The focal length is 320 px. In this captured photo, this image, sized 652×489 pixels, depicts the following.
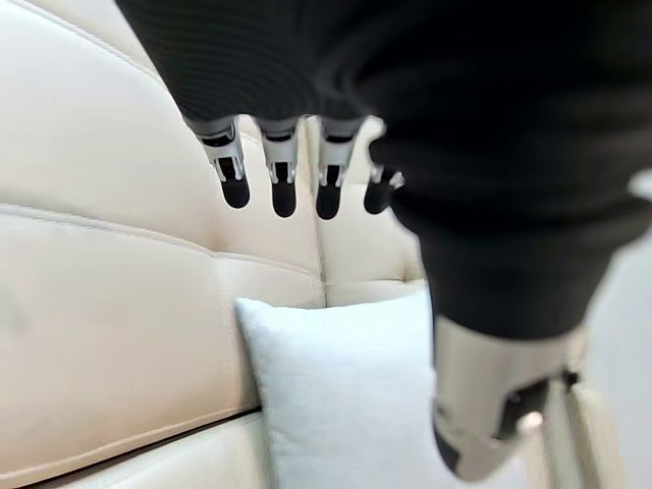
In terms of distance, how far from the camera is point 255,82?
0.07 metres

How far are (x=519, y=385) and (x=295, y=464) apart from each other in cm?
38.1

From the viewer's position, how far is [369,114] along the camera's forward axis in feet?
0.23

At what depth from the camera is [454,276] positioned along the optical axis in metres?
0.07

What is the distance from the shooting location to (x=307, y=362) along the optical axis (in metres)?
0.42

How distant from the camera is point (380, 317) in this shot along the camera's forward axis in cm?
47.6

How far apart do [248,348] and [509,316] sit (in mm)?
405

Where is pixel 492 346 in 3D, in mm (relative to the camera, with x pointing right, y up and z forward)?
(36, -19, 72)

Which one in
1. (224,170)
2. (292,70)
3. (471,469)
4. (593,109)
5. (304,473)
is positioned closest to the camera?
(593,109)

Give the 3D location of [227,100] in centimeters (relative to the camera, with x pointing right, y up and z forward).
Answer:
(-2.7, 4.2, 8.3)

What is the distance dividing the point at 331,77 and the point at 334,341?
40.2 centimetres

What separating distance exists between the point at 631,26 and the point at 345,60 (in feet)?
0.14

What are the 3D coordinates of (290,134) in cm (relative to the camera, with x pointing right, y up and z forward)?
(-1.7, 5.2, 12.9)

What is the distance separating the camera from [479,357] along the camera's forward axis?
0.245 ft

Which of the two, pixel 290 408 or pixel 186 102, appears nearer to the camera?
pixel 186 102

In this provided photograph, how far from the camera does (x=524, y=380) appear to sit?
0.07m

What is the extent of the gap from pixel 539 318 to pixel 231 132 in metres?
0.12

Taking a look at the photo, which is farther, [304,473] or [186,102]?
[304,473]

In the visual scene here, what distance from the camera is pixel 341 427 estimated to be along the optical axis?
0.40 metres

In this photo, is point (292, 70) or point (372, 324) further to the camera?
point (372, 324)

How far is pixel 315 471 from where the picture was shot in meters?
0.38

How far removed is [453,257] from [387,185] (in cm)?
11.9

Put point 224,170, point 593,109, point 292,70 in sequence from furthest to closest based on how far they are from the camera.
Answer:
1. point 224,170
2. point 292,70
3. point 593,109
